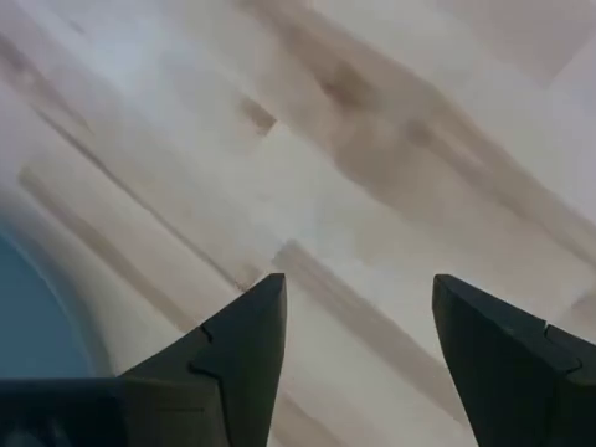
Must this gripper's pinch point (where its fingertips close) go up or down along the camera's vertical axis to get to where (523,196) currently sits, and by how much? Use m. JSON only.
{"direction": "up", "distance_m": 0.031}

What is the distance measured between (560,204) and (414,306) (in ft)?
0.28

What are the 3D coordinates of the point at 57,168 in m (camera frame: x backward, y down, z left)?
(-0.250, -0.033, 0.142)

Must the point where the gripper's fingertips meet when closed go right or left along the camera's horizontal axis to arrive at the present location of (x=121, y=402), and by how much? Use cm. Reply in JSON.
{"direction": "left", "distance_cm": 3.4}

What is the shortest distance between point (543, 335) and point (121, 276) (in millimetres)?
233

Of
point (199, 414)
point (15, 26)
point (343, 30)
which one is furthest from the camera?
point (15, 26)

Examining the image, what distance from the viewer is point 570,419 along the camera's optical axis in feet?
0.18

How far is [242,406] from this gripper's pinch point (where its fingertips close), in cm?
5.1

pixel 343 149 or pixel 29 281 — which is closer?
pixel 343 149

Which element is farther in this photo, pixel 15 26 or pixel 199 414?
pixel 15 26

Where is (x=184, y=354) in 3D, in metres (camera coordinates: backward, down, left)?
(-0.064, 0.020, 0.017)

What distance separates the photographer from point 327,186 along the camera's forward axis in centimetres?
20.9

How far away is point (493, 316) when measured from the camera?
0.08m

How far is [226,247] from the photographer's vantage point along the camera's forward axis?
22.8cm

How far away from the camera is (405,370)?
21.0 cm

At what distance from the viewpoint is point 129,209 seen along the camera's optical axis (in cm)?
24.1

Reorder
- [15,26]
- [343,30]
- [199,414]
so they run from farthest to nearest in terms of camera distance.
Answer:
1. [15,26]
2. [343,30]
3. [199,414]

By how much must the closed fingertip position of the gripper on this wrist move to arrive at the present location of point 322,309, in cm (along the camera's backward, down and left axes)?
(-11.0, 2.8, 0.6)

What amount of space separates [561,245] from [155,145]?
21.8 centimetres

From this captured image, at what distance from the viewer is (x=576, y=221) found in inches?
7.08

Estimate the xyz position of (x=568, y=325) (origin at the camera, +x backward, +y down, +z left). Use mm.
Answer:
(-186, 50, -132)

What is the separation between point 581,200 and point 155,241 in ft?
0.73

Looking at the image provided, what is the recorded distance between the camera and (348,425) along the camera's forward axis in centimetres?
22.2

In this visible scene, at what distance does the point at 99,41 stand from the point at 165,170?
0.08 metres

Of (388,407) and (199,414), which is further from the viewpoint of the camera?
(388,407)

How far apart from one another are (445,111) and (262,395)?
160mm

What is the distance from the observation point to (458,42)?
0.607 ft
